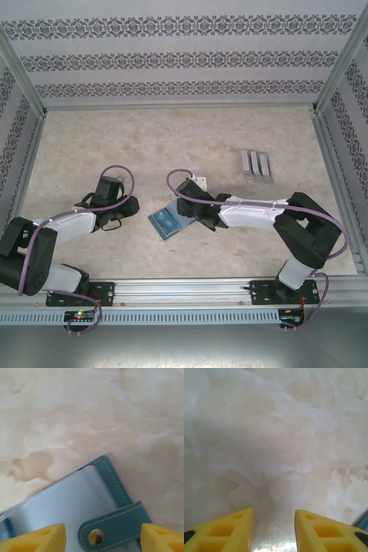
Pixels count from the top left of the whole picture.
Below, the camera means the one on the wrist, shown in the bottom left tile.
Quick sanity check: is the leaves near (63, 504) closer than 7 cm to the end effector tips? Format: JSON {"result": true}
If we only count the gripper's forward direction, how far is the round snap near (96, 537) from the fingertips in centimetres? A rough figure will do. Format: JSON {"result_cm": 2}
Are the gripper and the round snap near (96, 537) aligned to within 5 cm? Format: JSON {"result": true}
